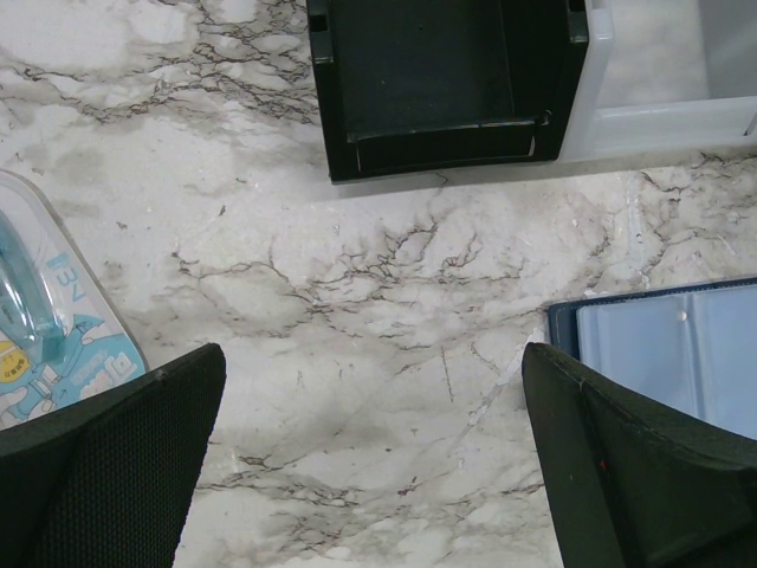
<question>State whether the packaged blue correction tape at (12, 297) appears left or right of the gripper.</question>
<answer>left</answer>
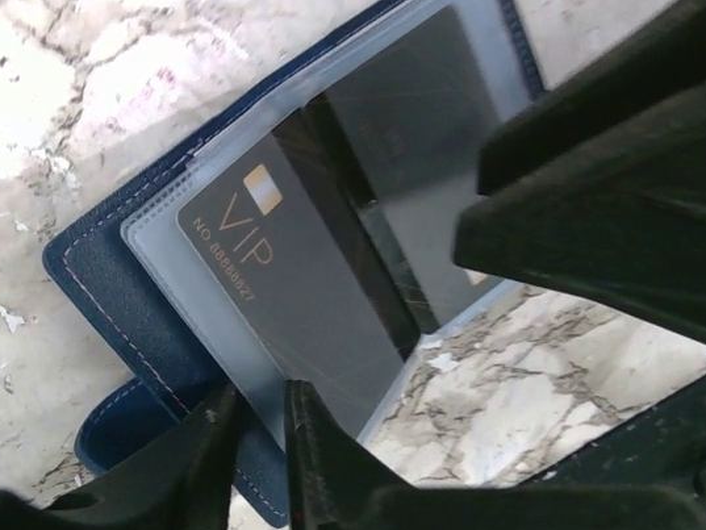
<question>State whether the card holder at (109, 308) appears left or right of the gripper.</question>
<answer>left</answer>
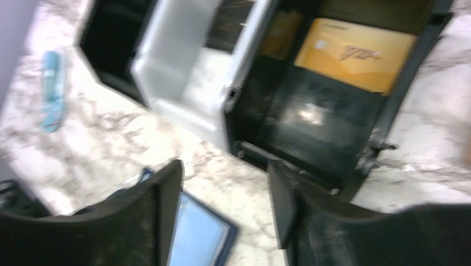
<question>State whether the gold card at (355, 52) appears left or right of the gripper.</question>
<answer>right</answer>
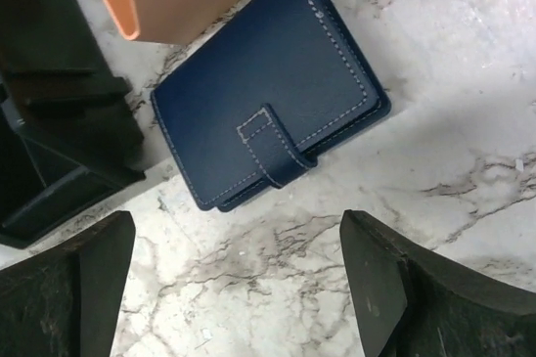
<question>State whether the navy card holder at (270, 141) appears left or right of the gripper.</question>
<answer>right</answer>
